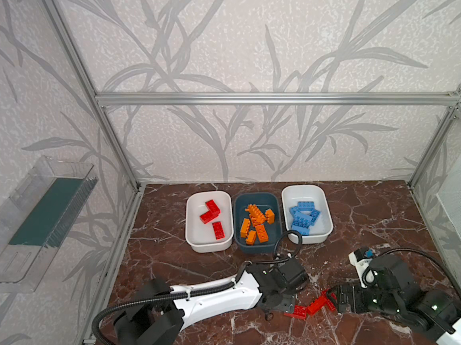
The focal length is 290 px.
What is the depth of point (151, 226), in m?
1.094
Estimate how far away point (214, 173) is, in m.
1.236
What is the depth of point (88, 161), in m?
0.958
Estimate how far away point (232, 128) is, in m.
1.070
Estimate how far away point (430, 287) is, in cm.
93.8
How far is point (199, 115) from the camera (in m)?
1.027
